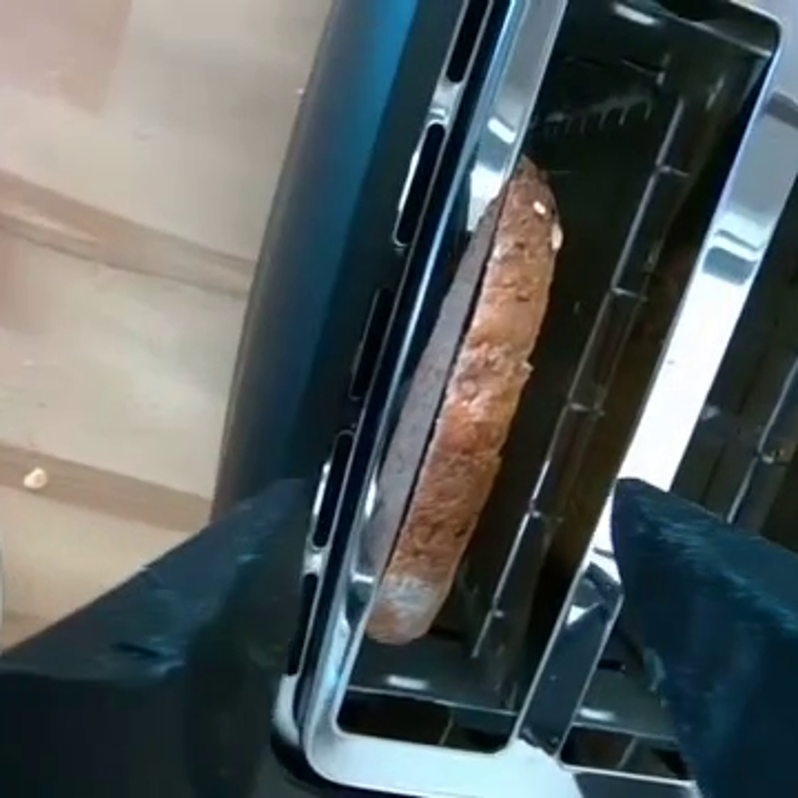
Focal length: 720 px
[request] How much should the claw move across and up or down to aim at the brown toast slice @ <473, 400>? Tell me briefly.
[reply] 0.001 m left and 0.019 m up, then it's aligned.
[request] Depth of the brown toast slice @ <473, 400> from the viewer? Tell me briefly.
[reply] Approximately 0.105 m.
